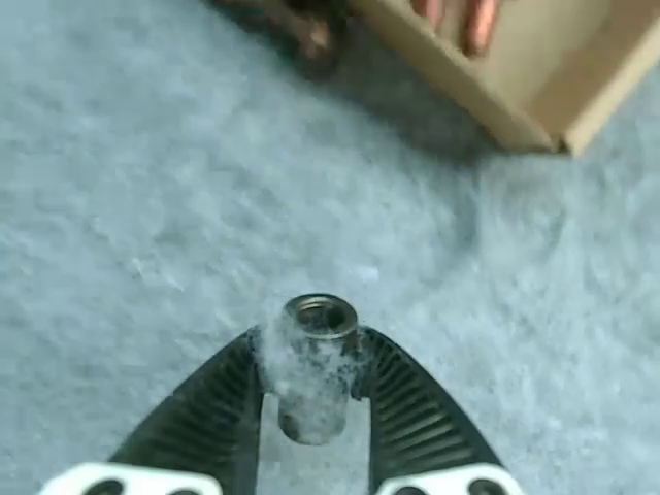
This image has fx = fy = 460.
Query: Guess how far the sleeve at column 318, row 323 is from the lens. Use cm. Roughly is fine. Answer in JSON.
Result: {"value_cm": 11}
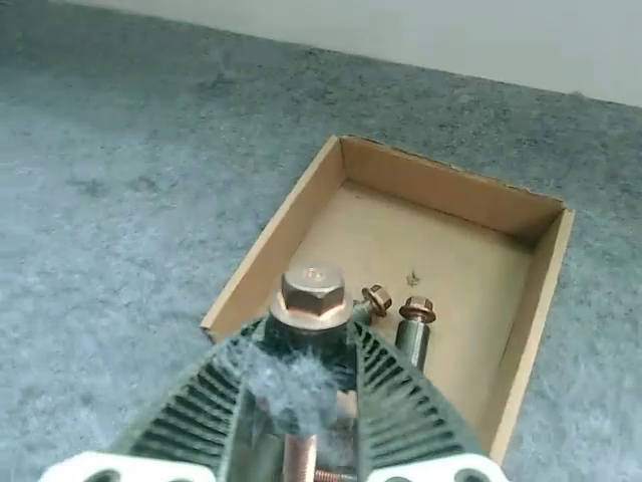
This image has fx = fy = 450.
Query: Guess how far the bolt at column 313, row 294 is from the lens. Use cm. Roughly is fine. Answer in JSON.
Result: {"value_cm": 10}
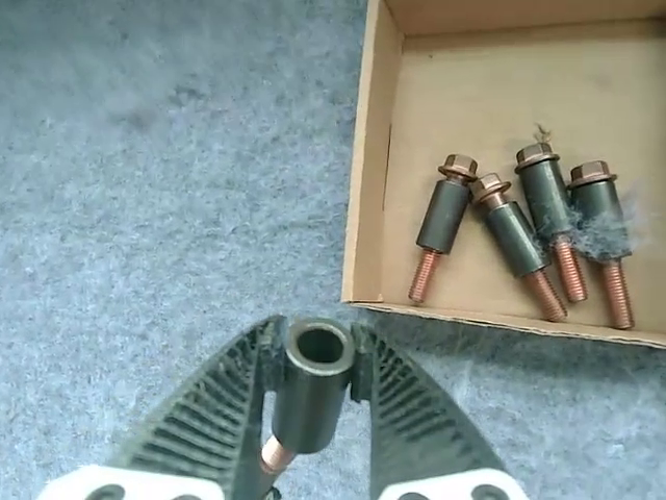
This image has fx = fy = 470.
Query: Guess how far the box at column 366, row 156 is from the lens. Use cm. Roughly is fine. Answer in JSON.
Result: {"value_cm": 22}
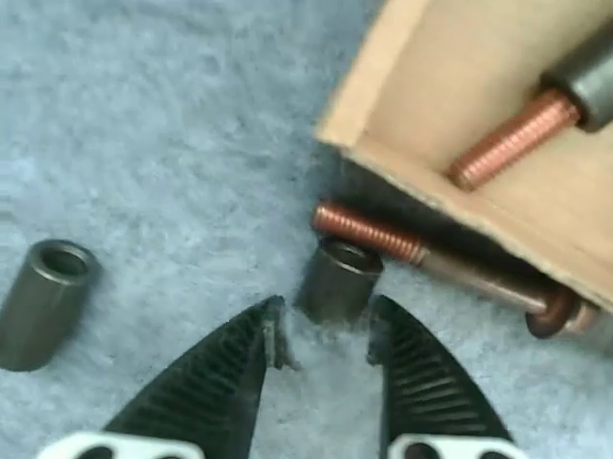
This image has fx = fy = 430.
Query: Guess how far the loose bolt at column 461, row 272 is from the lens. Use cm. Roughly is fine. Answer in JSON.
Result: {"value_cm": 11}
